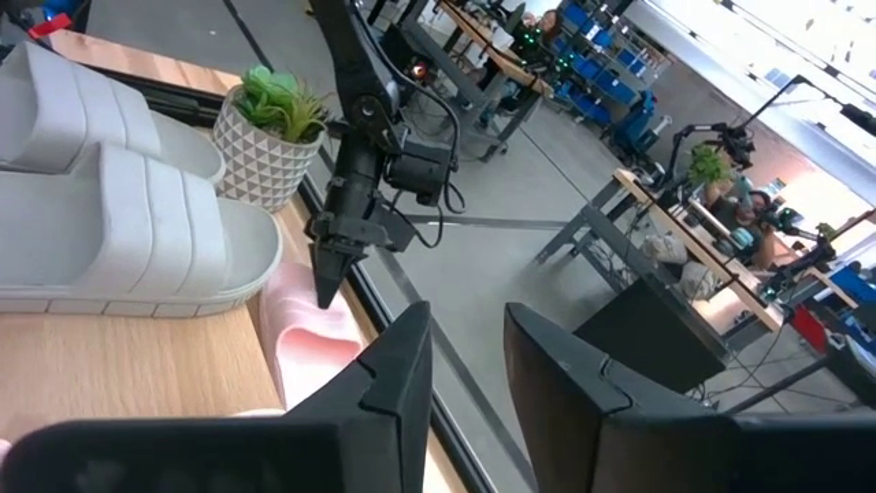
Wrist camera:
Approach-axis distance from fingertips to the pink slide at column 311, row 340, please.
31.4 centimetres
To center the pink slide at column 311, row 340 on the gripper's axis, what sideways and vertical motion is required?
left: 14.4 centimetres and down: 21.0 centimetres
